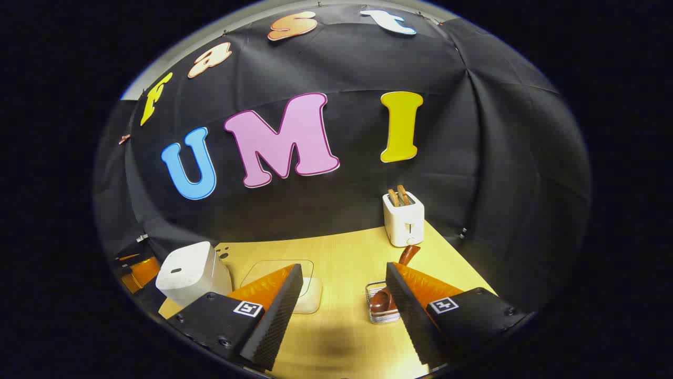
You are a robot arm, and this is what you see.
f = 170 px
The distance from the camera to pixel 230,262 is 59.7 cm.
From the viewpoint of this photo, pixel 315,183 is 60.7 cm away.
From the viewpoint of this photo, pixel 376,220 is 73.4 cm away.
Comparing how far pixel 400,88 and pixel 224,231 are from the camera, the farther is pixel 224,231.
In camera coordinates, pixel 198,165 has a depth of 49.4 cm.
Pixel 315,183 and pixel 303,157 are 11.8 cm apart.
